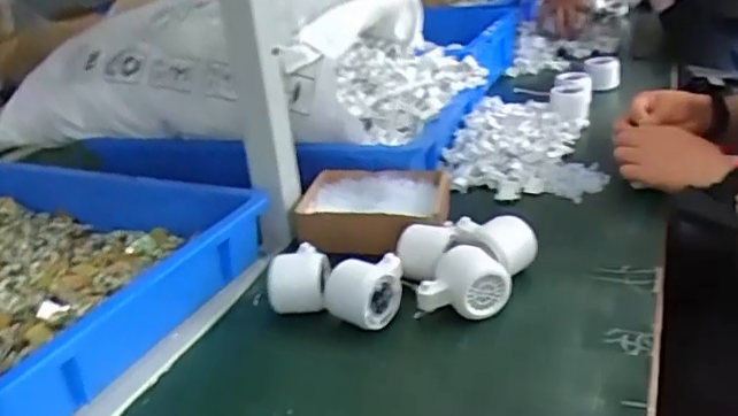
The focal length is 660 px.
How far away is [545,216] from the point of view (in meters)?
0.808

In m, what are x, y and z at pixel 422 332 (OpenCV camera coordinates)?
(0.050, 0.117, 0.620)

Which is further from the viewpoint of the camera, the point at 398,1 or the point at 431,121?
the point at 398,1

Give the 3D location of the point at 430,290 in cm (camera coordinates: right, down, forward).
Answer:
(5.7, 7.6, 61.3)

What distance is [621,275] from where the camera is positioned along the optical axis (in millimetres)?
676

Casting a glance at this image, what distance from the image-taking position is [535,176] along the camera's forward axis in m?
0.921

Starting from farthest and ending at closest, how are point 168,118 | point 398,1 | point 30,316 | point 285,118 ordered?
1. point 398,1
2. point 168,118
3. point 285,118
4. point 30,316

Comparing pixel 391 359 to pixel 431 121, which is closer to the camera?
pixel 391 359

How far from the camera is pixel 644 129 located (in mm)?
829

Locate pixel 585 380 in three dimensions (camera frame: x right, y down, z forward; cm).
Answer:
(17.8, 14.2, 54.0)

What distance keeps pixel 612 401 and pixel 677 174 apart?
407 millimetres

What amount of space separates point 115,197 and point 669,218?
69.7cm

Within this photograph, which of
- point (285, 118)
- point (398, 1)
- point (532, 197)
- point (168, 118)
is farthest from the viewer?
point (398, 1)

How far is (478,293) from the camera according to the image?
2.008 ft

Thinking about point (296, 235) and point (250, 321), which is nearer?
point (250, 321)

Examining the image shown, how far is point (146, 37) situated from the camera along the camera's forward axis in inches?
39.96

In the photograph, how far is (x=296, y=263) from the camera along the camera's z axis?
666mm

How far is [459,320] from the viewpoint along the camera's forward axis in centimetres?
62.5

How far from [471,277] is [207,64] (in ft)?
1.689

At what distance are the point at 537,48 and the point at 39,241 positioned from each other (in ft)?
4.114

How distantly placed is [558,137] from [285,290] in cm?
56.2

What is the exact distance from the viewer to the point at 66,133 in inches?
41.76

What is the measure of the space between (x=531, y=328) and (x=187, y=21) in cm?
72.7
